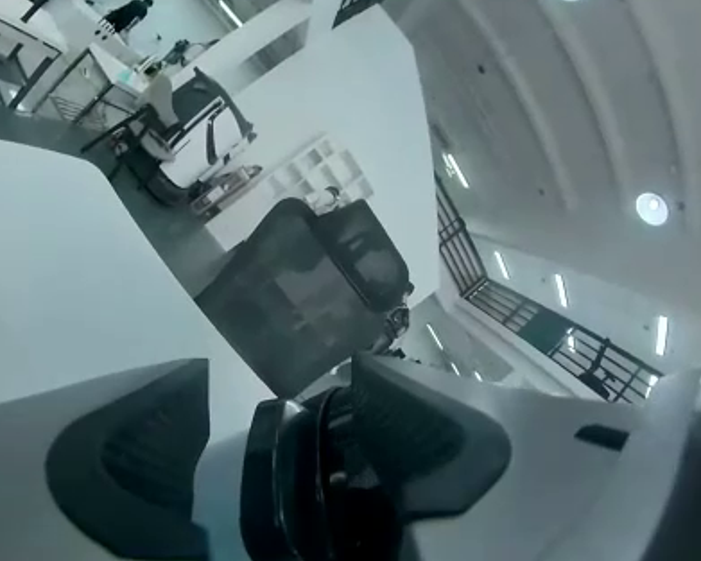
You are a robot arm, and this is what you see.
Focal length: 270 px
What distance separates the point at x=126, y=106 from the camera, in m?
I'd say 1.408 meters.

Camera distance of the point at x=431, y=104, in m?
It's 6.749 meters away.

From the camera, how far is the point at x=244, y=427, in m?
The depth is 0.356 meters.

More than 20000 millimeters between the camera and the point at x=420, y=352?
No.

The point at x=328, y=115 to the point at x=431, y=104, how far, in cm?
Roughly 528.8 centimeters in a straight line.

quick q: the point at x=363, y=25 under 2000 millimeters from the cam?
No.

